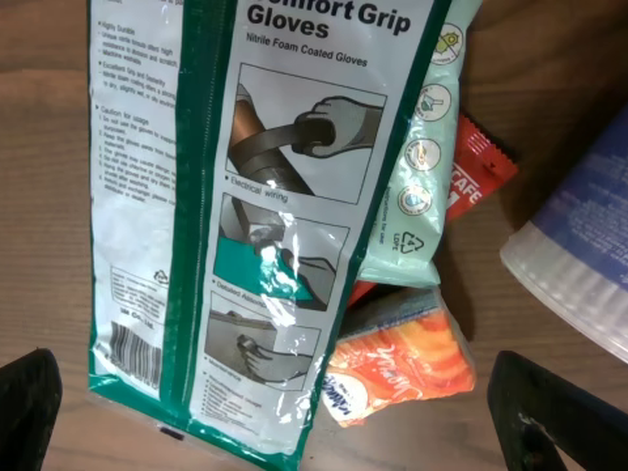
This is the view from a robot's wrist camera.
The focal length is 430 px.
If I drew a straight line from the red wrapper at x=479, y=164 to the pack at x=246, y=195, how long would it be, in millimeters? Somewhere around 95 millimeters.
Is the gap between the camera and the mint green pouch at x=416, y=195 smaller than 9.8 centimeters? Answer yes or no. No
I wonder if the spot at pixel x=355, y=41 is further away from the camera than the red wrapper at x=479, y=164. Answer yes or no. No
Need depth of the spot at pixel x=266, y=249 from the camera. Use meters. 0.165 meters from the camera.
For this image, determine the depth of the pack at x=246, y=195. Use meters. Around 0.159 meters.
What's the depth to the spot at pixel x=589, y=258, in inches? 5.4 inches or so.
